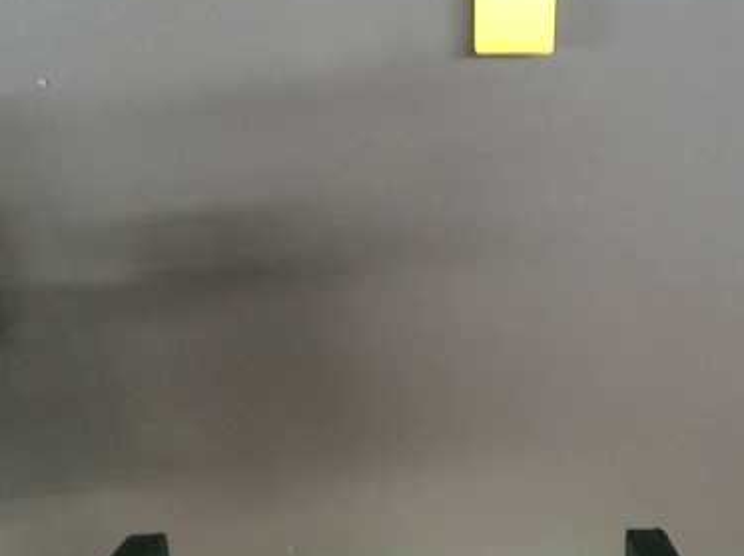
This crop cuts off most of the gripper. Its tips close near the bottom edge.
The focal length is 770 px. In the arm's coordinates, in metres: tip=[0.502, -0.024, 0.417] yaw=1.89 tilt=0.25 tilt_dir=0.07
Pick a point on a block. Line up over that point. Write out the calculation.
Block: at (515, 12)
Going straight down, the gripper lands at: (464, 142)
Gap right in the image ≈ 0.034 m
Gap up in the image ≈ 0.091 m
Image right, in the arm's axes = (cos(yaw), sin(yaw)) = (cos(1.89), sin(1.89)) = (-0.314, 0.949)
Image up, in the arm's axes = (-sin(yaw), cos(yaw)) = (-0.949, -0.314)
Move = gap right × image right + gap up × image up = 0.034 × (-0.314, 0.949) + 0.091 × (-0.949, -0.314) = (-0.097, 0.004) m
Goal = tip + move = (0.502, -0.024) + (-0.097, 0.004) = (0.405, -0.020) m
Length of the move = √((-0.097)² + 0.004²) = 0.097 m
Already lined up (within 0.02 m)? 0.097 ≥ 0.02, so no
